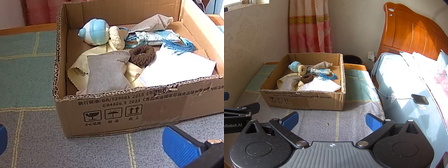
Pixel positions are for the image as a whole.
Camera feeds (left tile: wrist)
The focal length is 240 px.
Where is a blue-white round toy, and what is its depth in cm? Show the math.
Location: (95, 31)
Opposite edges: (78, 32), (108, 32)
Size in pixels = 108 - 78 = 30 px
Real size ≈ 5.1 cm
Depth = focal length * real size / size in pixels = 240 * 5.1 / 30 = 40.8 cm
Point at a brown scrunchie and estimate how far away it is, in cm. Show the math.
Location: (142, 55)
Opposite edges: (130, 55), (155, 57)
Size in pixels = sqrt((155 - 130)^2 + (57 - 55)^2) = 25 px
Real size ≈ 3.9 cm
Depth = focal length * real size / size in pixels = 240 * 3.9 / 25 = 37.4 cm
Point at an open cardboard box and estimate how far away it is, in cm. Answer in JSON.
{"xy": [152, 108], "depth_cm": 27.3}
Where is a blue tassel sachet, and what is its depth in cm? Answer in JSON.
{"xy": [171, 42], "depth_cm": 38.0}
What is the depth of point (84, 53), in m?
0.39
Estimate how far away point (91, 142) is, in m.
0.29
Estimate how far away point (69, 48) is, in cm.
42.4
